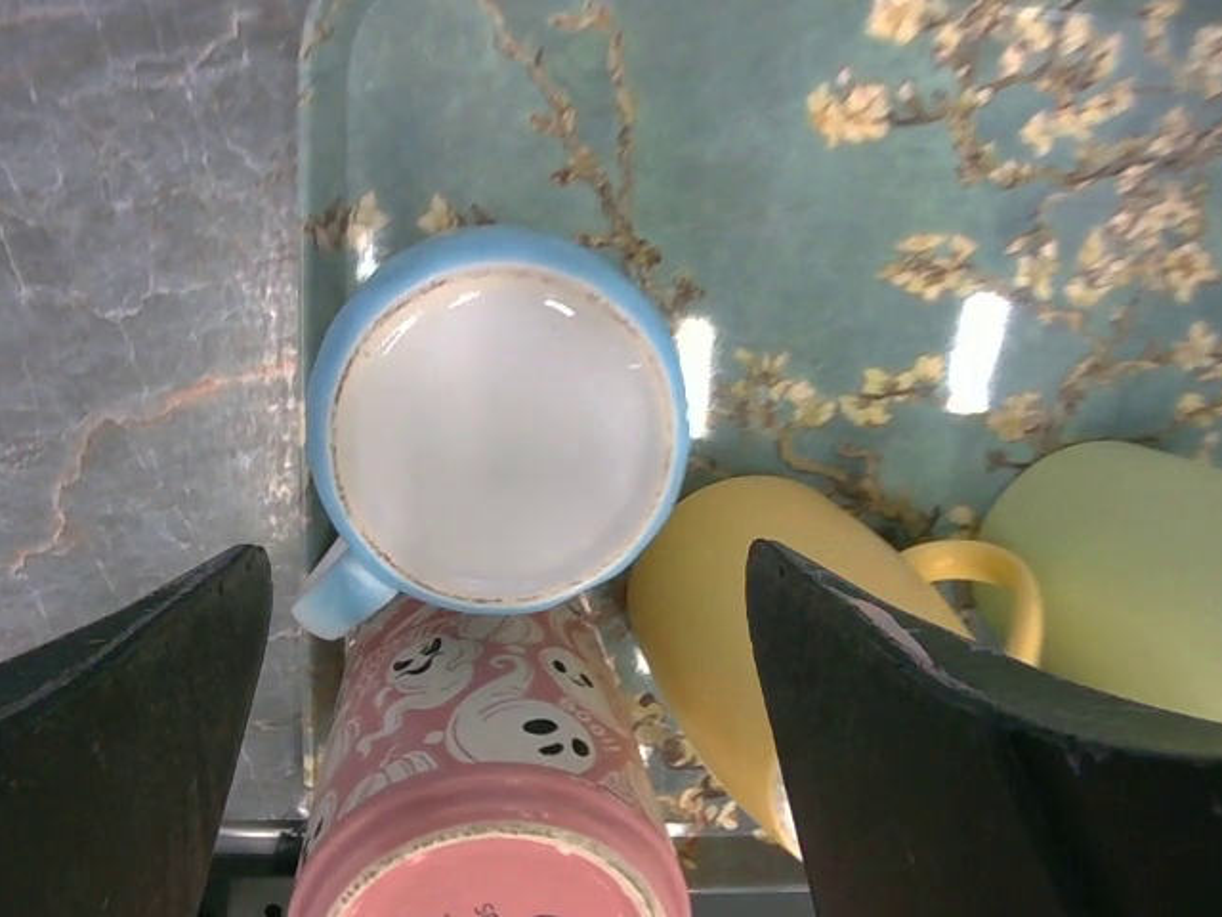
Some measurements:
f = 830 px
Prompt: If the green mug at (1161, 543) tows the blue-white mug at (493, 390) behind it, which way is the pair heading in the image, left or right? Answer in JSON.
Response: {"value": "right"}

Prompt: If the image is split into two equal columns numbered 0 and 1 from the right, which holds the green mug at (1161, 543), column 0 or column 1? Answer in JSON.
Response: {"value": "column 0"}

